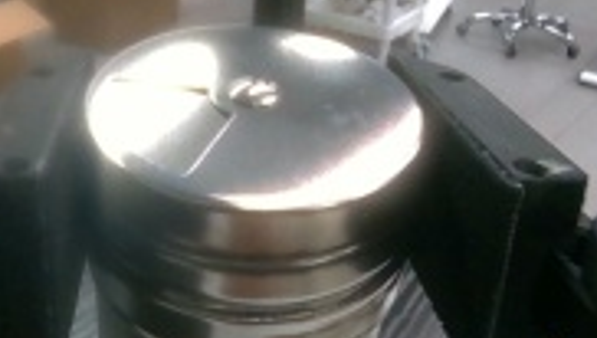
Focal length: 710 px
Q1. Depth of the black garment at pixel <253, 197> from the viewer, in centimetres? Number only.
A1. not in this picture

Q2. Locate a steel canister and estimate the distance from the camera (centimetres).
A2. <244, 234>, 6.5cm

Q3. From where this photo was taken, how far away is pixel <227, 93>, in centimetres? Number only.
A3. 7.9

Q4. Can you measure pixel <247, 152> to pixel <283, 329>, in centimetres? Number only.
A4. 1.7

